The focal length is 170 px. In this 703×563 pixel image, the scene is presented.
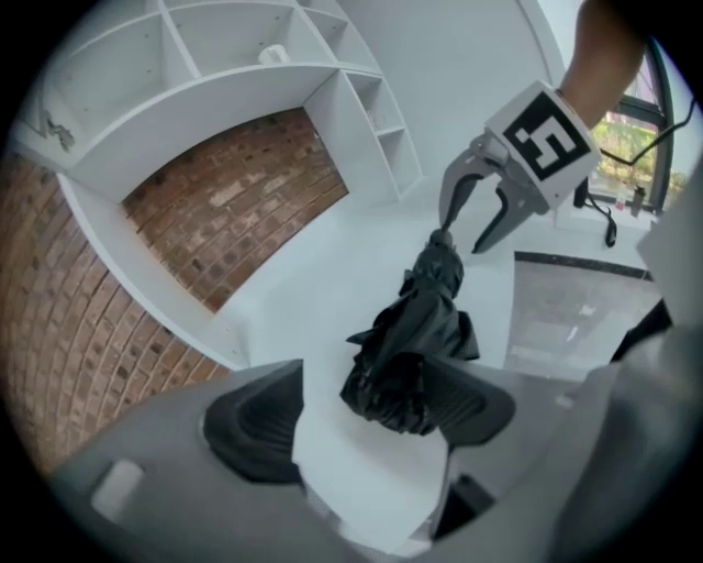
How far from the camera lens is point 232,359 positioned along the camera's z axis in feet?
0.94

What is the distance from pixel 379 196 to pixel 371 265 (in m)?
0.43

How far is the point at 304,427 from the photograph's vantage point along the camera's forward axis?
193mm

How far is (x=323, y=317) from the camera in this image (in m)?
0.35

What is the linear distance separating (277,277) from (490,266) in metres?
0.61

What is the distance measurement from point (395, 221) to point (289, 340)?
1.545 ft

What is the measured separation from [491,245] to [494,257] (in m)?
0.13

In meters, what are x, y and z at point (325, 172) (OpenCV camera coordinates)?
(-0.161, -0.542, 0.738)

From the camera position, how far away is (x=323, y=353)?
0.28m

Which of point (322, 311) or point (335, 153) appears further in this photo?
point (335, 153)

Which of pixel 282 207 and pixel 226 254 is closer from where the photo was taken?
pixel 226 254

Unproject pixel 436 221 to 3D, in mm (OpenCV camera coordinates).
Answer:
(231, -172, 446)

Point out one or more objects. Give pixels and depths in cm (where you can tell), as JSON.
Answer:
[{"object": "umbrella", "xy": [412, 341]}, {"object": "brick wall", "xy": [220, 219], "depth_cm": 46.2}]

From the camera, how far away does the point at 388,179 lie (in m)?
0.60

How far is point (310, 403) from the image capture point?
0.22m

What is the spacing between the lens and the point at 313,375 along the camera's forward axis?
0.26 metres

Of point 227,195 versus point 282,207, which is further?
point 282,207

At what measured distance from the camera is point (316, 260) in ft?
1.75
